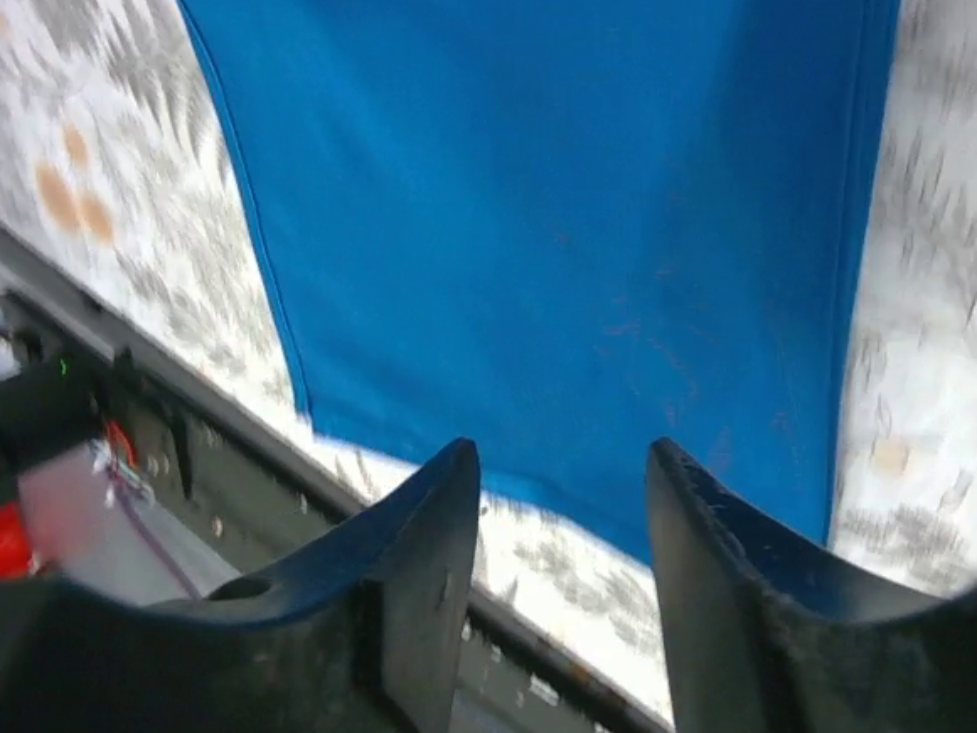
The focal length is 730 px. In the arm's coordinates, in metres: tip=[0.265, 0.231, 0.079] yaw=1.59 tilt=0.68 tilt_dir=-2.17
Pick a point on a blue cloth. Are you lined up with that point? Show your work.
Blue cloth: at (551, 133)
Where the gripper would land if it went straight down: (710, 320)
Offset right in the image ≈ -0.050 m
Offset up in the image ≈ 0.046 m
Image right, in the arm's axes = (cos(yaw), sin(yaw)) = (cos(1.59), sin(1.59)) = (-0.019, 1.000)
Image up, in the arm's axes = (-sin(yaw), cos(yaw)) = (-1.000, -0.019)
Move = offset right × image right + offset up × image up = -0.050 × (-0.019, 1.000) + 0.046 × (-1.000, -0.019) = (-0.045, -0.051) m
Target = tip + move = (0.265, 0.231) + (-0.045, -0.051) = (0.220, 0.180) m
Distance to move = √((-0.045)² + (-0.051)²) = 0.068 m
Lined up (within 0.02 m)? 0.068 ≥ 0.02, so no
